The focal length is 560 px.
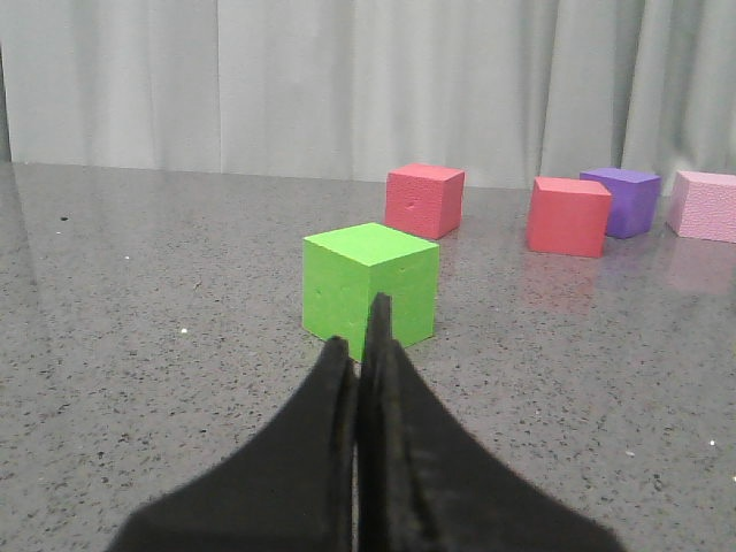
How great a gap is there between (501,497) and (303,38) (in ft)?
2.454

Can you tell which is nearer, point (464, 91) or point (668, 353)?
point (668, 353)

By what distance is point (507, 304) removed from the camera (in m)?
0.415

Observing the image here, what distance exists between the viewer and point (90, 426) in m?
0.263

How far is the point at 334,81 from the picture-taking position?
0.757 metres

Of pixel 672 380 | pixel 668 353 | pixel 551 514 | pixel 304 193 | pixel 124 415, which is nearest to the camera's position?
pixel 551 514

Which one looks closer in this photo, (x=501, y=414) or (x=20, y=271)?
(x=501, y=414)

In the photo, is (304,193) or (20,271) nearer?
(20,271)

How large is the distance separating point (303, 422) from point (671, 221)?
0.657 m

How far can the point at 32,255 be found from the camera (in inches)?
18.22

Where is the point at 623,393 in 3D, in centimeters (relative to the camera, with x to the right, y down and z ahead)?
(13.9, 7.8, 31.0)

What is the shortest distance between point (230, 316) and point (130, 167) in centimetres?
51.4

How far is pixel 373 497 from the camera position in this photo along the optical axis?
3.18 inches

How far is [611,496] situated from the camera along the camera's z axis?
0.236 meters

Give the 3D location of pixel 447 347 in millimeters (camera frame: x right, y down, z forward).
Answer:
(49, 60, 349)

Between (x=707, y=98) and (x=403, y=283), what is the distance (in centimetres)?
62.8

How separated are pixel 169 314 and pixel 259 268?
0.327 ft

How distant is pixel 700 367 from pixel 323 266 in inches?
9.24

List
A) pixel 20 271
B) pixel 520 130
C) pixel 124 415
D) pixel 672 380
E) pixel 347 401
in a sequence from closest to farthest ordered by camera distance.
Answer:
pixel 347 401 → pixel 124 415 → pixel 672 380 → pixel 20 271 → pixel 520 130

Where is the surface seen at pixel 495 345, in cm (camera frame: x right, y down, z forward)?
(7.9, 6.0, 35.5)

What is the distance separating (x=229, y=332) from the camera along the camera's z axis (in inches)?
13.91

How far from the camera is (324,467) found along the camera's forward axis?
66 mm

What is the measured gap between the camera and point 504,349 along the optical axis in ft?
1.151
